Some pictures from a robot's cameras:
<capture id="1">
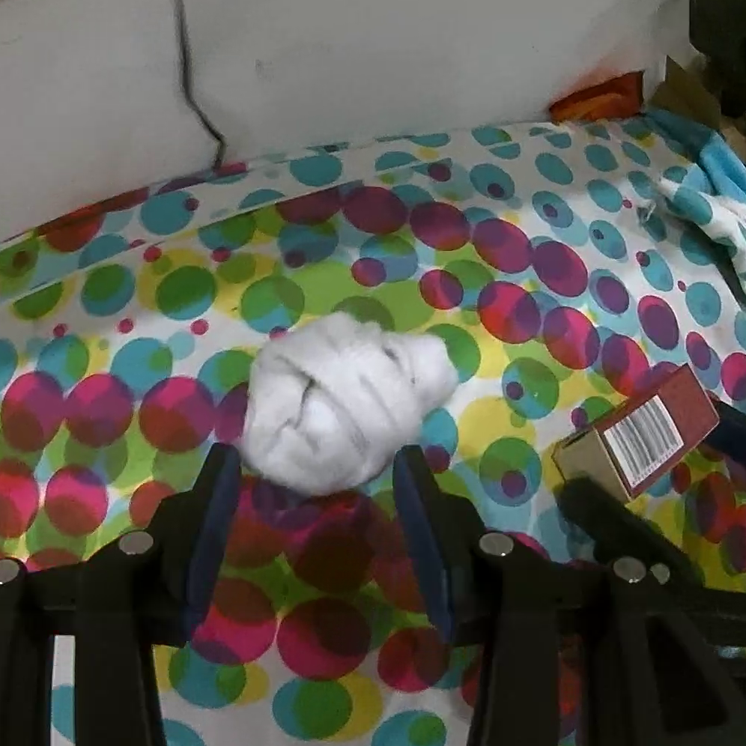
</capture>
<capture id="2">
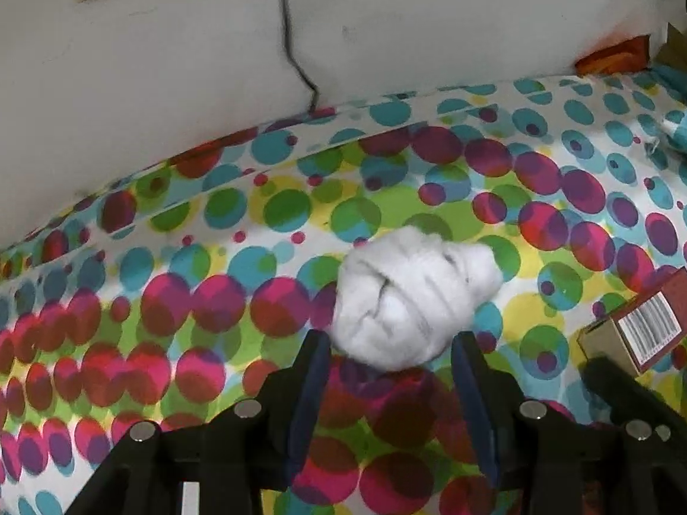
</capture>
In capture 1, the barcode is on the right.
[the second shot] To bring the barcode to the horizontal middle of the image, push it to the left.
